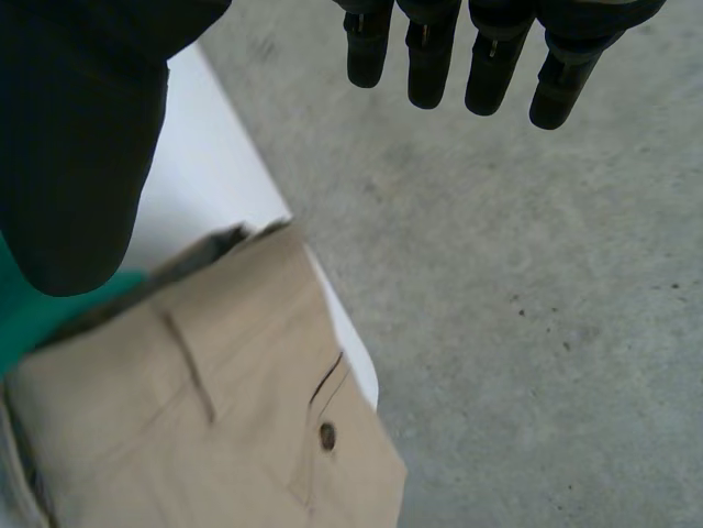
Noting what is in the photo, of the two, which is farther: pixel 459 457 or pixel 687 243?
pixel 459 457

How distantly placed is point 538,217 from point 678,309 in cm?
20.8

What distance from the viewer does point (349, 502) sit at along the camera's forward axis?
0.25 m

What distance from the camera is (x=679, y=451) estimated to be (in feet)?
1.89

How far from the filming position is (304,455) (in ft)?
0.72

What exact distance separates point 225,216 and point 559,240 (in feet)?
1.28

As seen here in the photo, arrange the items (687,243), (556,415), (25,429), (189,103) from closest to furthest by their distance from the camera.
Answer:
(25,429) < (189,103) < (687,243) < (556,415)

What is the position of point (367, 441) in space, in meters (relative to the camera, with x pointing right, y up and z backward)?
(0.013, -0.122, -0.292)

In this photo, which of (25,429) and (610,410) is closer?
(25,429)

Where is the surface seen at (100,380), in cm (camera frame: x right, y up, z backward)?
(-7.3, -3.5, -12.7)

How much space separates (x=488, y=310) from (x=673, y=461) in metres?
0.33

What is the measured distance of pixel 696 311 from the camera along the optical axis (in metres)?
0.52

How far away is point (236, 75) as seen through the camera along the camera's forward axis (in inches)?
20.69

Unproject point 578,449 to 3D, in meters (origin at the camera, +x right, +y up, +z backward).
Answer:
(0.321, -0.263, -0.598)

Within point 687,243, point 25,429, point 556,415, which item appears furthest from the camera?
point 556,415

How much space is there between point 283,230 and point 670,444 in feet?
2.08

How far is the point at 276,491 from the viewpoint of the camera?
19.0 centimetres

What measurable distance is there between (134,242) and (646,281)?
0.56 metres

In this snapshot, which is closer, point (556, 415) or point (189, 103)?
point (189, 103)

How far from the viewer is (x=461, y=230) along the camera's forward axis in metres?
0.54

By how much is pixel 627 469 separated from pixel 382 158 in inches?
21.36

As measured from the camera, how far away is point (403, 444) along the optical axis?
63.9 cm

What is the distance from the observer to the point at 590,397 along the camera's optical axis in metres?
0.57
